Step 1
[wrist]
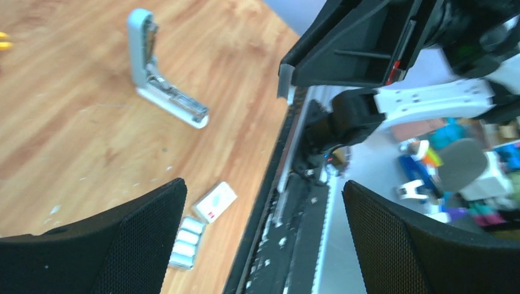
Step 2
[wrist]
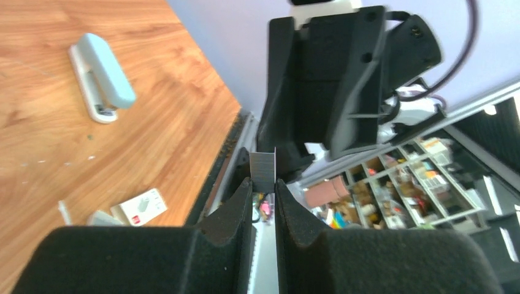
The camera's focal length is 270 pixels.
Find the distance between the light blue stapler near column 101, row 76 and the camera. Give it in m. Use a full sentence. From where the picture was taken, the light blue stapler near column 101, row 76 is about 0.294 meters away.
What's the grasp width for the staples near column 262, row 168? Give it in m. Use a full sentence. The physical width of the staples near column 262, row 168 comes out to 0.013 meters.
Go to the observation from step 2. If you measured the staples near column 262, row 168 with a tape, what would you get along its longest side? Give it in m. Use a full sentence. The longest measurement of the staples near column 262, row 168 is around 0.021 meters.
